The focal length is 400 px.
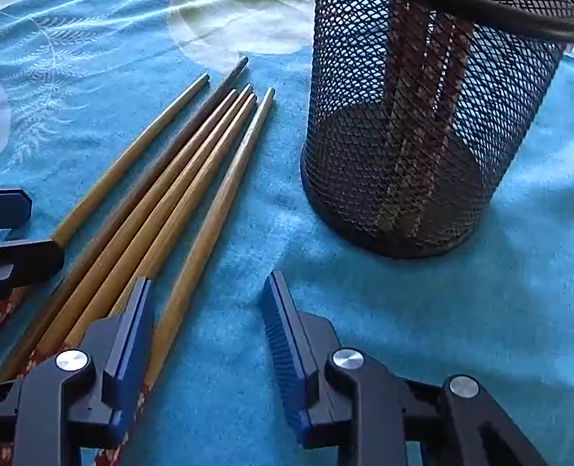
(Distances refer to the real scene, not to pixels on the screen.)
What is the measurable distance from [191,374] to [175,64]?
16.6cm

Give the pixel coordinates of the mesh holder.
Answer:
(436,105)

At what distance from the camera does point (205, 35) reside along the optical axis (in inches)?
8.55

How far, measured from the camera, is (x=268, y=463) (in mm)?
102

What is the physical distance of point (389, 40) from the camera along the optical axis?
0.085 meters

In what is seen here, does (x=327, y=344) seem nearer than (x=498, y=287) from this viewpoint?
Yes

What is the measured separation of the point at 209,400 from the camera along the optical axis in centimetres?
11.1

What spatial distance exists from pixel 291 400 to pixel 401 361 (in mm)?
50

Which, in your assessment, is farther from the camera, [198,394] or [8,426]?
[198,394]

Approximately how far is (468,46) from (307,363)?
79 mm

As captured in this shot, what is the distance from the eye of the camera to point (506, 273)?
0.457 ft

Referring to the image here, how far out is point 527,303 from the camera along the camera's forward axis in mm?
133

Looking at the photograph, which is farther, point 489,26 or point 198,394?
point 198,394

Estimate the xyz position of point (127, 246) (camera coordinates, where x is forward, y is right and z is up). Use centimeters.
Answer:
(13.5, -5.7, -0.5)

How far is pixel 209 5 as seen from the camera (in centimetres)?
23.9

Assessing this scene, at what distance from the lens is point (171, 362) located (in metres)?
0.117

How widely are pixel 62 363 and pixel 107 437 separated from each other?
0.76 inches

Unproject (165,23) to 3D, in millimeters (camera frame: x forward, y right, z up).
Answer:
(225, -75, 138)
